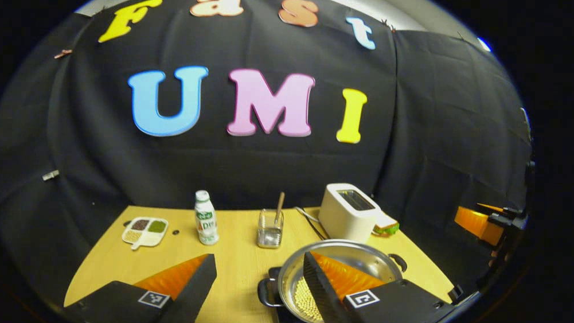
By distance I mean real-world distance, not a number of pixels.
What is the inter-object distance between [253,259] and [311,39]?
3.431 ft

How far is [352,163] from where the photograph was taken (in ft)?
3.183

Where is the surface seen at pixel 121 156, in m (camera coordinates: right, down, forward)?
(-0.689, -0.038, 0.539)

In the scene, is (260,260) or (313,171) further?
(313,171)

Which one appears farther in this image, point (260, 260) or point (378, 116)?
point (378, 116)

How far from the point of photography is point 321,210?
2.283 ft

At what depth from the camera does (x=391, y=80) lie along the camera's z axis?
901 millimetres

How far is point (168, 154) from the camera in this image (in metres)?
0.640

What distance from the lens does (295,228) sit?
650 millimetres

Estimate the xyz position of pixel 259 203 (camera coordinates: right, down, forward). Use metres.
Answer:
(-0.128, 0.228, 0.840)

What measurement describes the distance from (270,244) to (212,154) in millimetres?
465

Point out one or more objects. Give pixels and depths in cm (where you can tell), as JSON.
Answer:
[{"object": "wooden table", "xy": [237, 312]}, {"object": "stick", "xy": [280, 205], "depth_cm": 60.1}, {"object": "divided dish", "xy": [145, 231], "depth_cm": 44.8}, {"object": "small bottle", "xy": [206, 218], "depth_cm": 46.8}, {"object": "white toaster", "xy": [348, 211], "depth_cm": 51.0}, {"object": "steel pot", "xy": [371, 261], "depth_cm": 34.7}]

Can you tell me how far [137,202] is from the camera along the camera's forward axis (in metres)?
0.602

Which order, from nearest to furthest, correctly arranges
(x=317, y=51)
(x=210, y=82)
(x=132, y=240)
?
(x=132, y=240), (x=210, y=82), (x=317, y=51)

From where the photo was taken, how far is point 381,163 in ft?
3.439

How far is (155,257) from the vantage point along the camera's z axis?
1.228 ft

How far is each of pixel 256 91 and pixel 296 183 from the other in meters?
0.506

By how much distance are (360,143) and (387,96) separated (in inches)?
15.45
